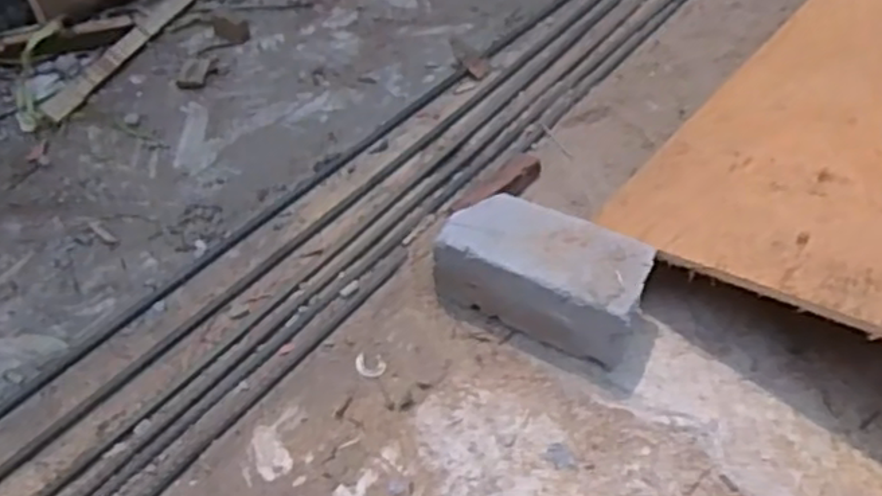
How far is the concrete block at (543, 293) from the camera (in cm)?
87.2
